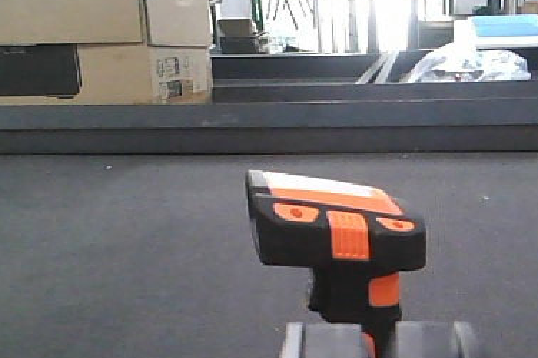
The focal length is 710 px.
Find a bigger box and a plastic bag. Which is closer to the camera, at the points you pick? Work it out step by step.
Bigger box: pixel (82, 25), depth ≈ 105.6 cm
Plastic bag: pixel (451, 63), depth ≈ 175.0 cm
Compare the depths: 105.6 < 175.0
Answer: bigger box
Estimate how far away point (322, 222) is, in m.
0.357
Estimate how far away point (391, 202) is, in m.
0.394
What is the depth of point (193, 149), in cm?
107.5
